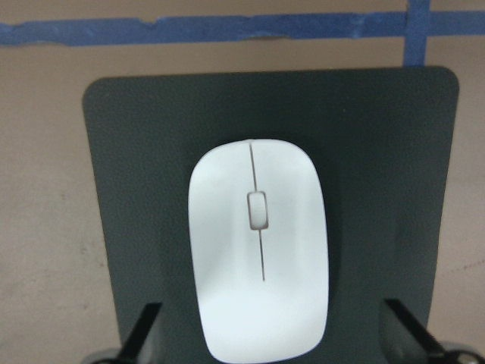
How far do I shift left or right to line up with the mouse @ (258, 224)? Left by 0.6 centimetres.
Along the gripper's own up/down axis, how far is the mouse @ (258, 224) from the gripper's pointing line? Up by 4.3 centimetres.
